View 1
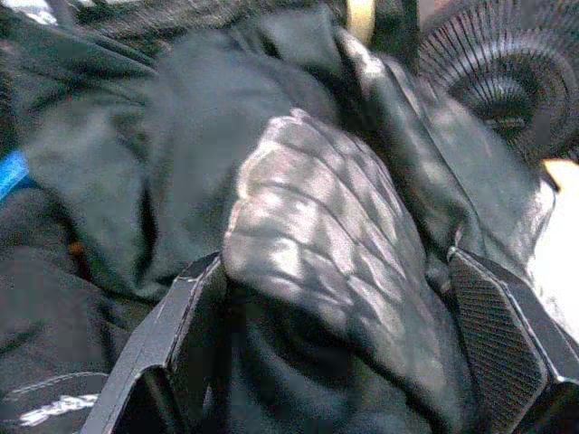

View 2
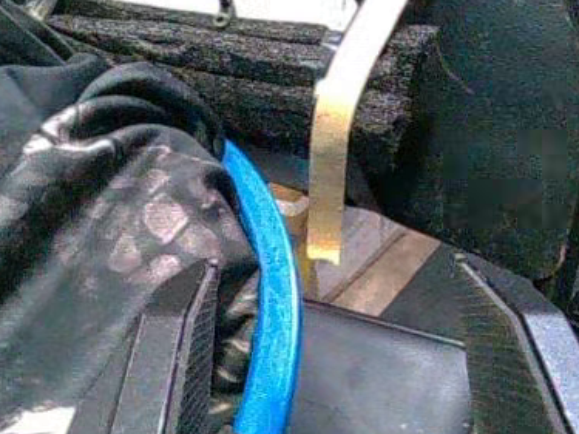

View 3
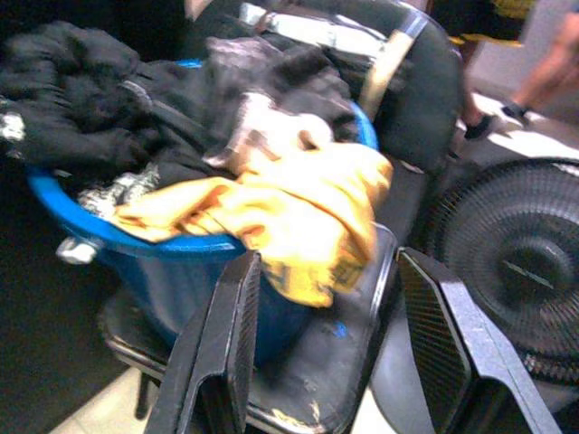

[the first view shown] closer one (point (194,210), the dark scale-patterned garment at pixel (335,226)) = the dark scale-patterned garment at pixel (335,226)
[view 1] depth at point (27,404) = 4.1 inches
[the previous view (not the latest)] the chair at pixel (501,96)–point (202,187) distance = 6.8 inches
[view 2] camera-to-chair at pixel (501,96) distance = 12.2 inches
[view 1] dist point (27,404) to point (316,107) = 5.0 inches
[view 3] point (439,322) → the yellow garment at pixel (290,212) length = 6.3 inches
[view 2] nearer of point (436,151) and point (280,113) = point (280,113)
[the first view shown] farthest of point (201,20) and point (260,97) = point (201,20)
